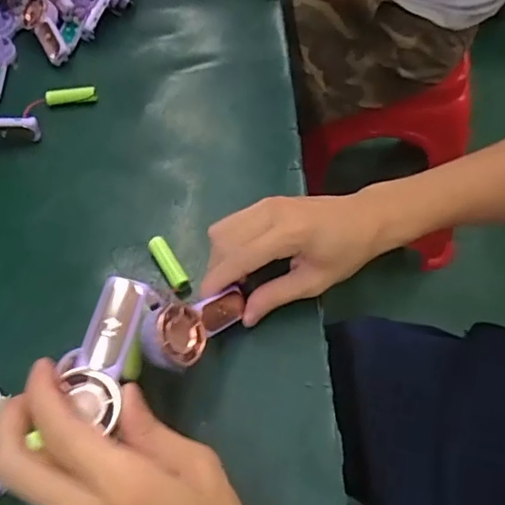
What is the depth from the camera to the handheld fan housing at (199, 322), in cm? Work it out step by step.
Edges: (140, 342), (243, 311)
Real size across the line of sight: about 7.2 cm
Apparent size = sqrt((243 - 140)^2 + (342 - 311)^2) = 108 px
Focal length: about 570 px
Distance = focal length * real size / apparent size = 570 * 7.2 / 108 = 38.0 cm
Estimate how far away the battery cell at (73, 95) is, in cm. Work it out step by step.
Edges: (44, 99), (96, 93)
Real size across the line of sight: about 5.4 cm
Apparent size = sqrt((96 - 44)^2 + (99 - 93)^2) = 52 px
Distance = focal length * real size / apparent size = 570 * 5.4 / 52 = 59.2 cm
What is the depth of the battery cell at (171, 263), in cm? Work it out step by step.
Edges: (152, 237), (183, 288)
Real size across the line of sight: about 4.8 cm
Apparent size = sqrt((183 - 152)^2 + (288 - 237)^2) = 60 px
Distance = focal length * real size / apparent size = 570 * 4.8 / 60 = 45.6 cm
